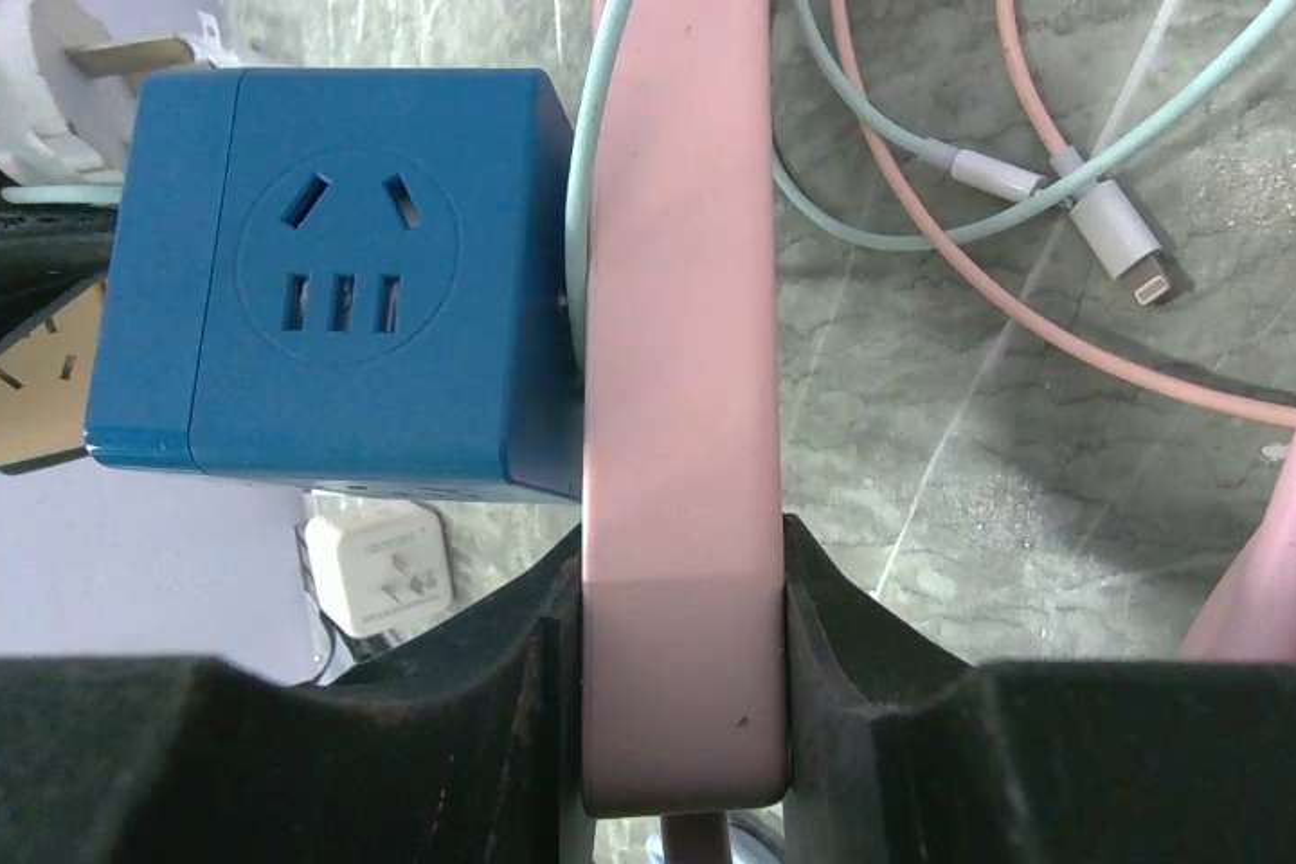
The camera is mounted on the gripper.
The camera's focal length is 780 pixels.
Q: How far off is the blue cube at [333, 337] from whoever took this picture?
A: 10.3 centimetres.
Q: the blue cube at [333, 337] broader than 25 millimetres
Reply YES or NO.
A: YES.
